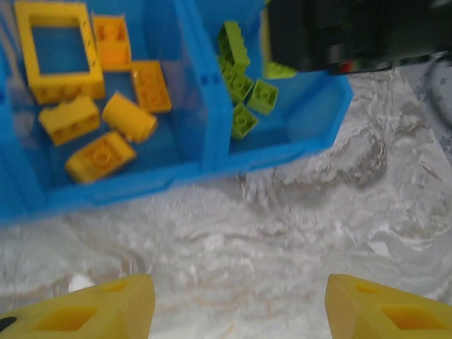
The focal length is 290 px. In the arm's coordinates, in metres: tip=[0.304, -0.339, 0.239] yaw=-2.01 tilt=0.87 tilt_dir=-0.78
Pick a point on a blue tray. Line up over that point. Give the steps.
Blue tray: pixel (209, 97)
Where the gripper would land: (156, 290)
Offset right in the image ~ 0.015 m
Offset up in the image ~ 0.147 m
Image right, in the arm's axes = (cos(yaw), sin(yaw)) = (cos(-2.01), sin(-2.01)) = (-0.425, -0.905)
Image up, in the arm's axes = (-sin(yaw), cos(yaw)) = (0.905, -0.425)
Move = offset right * image right + offset up * image up = 0.015 * (-0.425, -0.905) + 0.147 * (0.905, -0.425) = (0.127, -0.076) m
New position = tip + move = (0.304, -0.339) + (0.127, -0.076) = (0.431, -0.415) m
Distance to move = sqrt(0.127**2 + (-0.076)**2) = 0.148 m
Already lined up (within 0.02 m)? 0.148 >= 0.02, so no
